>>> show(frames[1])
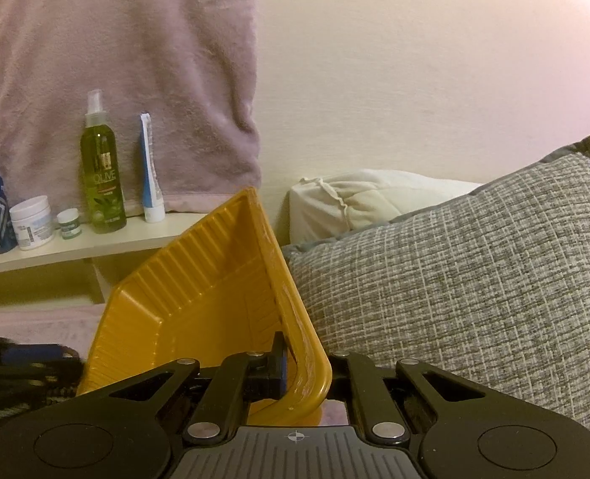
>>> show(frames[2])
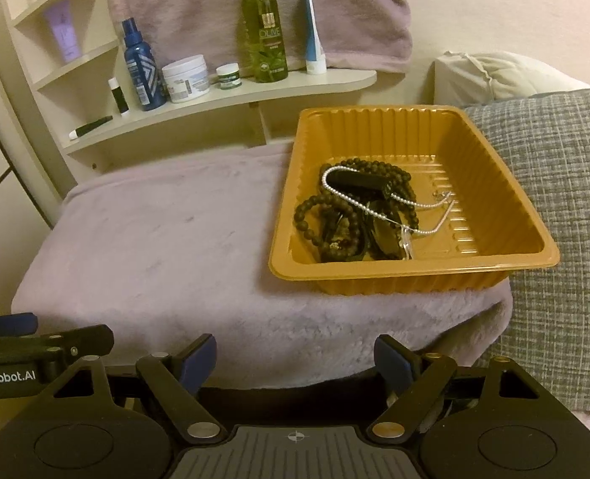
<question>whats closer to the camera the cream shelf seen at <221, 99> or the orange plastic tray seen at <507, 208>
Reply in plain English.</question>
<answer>Pretty sure it's the orange plastic tray.</answer>
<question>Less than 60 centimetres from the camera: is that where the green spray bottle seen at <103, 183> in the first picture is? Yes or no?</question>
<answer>yes</answer>
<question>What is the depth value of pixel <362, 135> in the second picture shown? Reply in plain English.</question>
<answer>Roughly 38 centimetres from the viewpoint.</answer>
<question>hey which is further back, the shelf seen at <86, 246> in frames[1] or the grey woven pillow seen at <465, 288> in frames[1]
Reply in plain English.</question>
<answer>It would be the shelf.</answer>
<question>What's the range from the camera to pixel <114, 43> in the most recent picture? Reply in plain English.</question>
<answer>It's 36 centimetres away.</answer>
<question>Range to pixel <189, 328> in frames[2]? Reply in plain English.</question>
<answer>Depth: 27 centimetres.</answer>
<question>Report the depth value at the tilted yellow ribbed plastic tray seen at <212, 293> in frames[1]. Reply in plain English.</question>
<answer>Roughly 32 centimetres.</answer>
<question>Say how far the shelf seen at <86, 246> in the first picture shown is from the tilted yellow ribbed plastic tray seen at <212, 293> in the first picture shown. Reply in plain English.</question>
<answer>roughly 17 centimetres</answer>
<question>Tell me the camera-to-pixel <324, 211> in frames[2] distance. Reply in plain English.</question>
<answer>The camera is 27 centimetres from pixel <324, 211> in frames[2].</answer>
